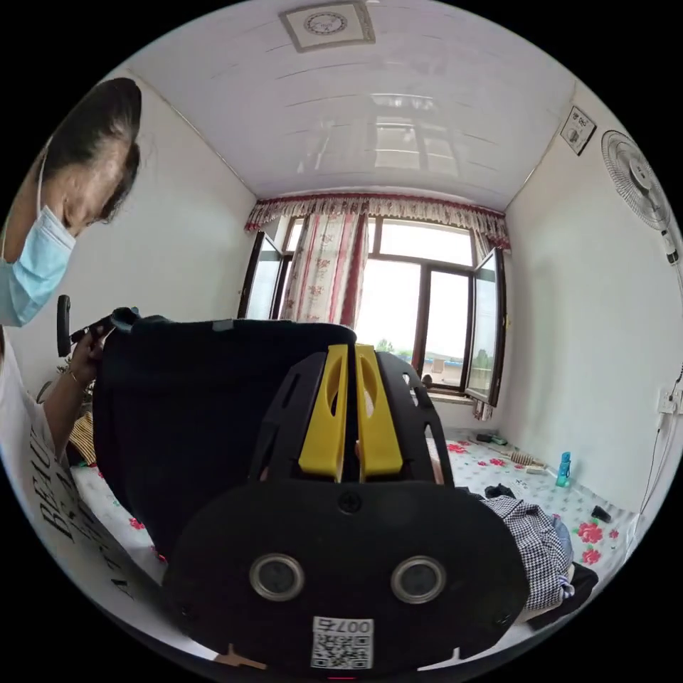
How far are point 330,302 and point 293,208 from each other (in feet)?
3.90

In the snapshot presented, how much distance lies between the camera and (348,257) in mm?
1863

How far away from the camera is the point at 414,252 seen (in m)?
1.87

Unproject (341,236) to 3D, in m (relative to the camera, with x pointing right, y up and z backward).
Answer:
(-0.014, 1.152, -1.868)

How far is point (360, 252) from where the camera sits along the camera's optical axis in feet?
6.05

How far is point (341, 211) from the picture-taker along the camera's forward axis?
1.81m

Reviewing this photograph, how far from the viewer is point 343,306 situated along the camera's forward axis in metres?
1.89

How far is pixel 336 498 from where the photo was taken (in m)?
0.05

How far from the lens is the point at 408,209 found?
170.7 centimetres

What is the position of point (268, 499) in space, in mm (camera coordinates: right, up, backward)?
(-21, -42, -44)

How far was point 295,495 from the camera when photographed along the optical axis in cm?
4.6

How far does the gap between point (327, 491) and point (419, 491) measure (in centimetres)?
2.6

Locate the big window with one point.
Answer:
(425, 313)

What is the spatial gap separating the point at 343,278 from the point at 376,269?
373 millimetres

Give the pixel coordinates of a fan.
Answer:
(635, 180)

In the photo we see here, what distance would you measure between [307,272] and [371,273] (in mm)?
656
